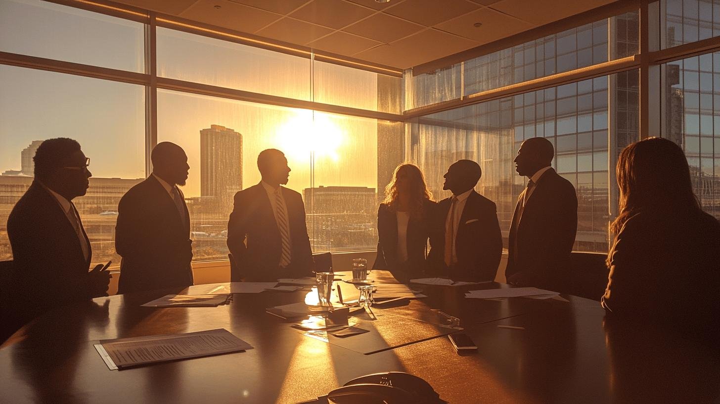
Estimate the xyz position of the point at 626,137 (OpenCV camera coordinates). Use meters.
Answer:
(2.55, -0.61, 4.78)

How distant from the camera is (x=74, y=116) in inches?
186

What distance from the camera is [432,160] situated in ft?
22.6

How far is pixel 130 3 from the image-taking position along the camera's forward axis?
4500mm

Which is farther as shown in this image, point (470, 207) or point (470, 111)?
point (470, 111)

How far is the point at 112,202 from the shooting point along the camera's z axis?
4.97m

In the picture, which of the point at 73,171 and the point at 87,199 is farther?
the point at 87,199

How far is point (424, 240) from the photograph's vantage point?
12.2 feet

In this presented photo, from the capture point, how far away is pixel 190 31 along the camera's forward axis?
537cm

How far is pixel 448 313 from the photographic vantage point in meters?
2.00

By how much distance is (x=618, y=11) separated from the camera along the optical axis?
4777 mm

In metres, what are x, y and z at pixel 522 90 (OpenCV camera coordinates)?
(1.84, -1.27, 5.66)

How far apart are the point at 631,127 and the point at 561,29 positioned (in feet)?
4.22

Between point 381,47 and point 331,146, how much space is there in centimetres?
144

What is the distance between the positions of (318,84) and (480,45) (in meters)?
2.05

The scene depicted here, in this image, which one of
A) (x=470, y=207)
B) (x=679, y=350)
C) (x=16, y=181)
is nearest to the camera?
(x=679, y=350)

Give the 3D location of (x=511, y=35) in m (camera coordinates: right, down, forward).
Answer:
(1.70, -1.86, 5.61)

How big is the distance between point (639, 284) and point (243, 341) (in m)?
1.44

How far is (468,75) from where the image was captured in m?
6.28

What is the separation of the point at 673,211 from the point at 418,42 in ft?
13.5

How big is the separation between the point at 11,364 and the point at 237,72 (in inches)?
191

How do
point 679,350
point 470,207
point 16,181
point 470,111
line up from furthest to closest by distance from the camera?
point 470,111, point 16,181, point 470,207, point 679,350

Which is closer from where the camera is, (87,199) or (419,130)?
(87,199)
